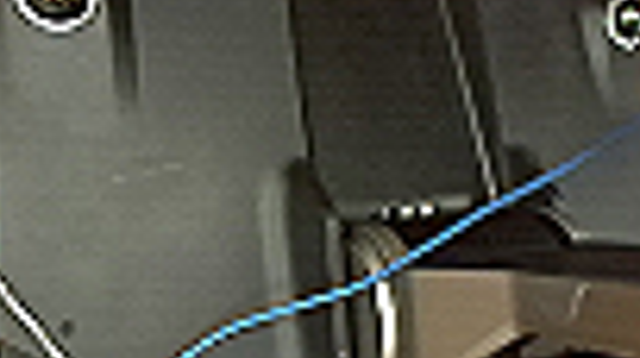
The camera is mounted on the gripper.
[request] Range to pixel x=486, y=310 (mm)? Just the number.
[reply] 294
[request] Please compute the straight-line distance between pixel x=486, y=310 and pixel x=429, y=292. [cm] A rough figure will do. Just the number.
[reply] 4
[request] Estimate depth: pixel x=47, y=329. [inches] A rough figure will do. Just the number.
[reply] 14
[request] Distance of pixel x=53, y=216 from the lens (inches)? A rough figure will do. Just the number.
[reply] 15
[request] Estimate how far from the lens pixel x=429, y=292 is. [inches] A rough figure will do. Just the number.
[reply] 13
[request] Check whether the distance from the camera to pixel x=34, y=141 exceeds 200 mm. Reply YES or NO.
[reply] YES
